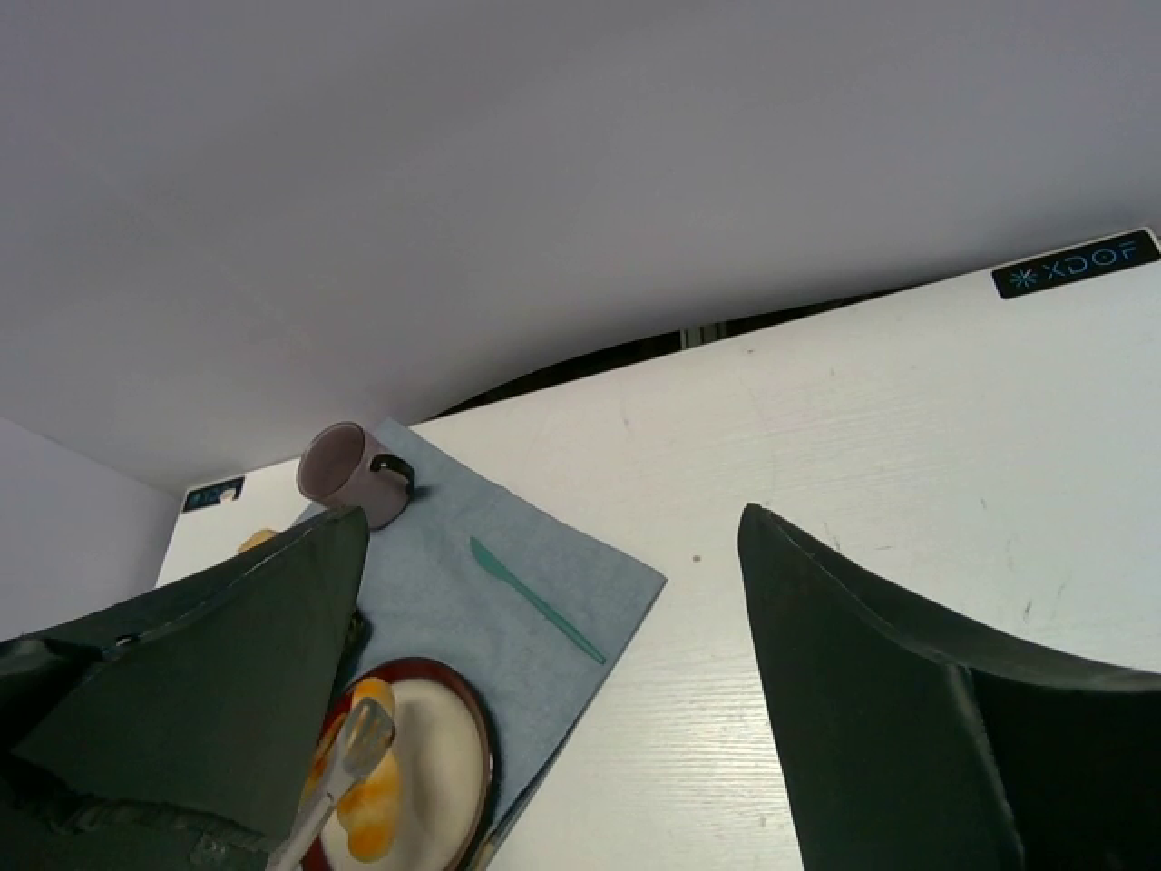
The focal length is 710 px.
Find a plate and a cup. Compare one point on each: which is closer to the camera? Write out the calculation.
Plate: pixel (445, 743), depth: about 59.2 cm
Cup: pixel (345, 467), depth: about 75.3 cm
Comparison: 59.2 < 75.3
Closer to the camera: plate
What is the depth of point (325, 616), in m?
0.126
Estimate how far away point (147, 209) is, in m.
0.590
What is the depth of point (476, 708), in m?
0.583
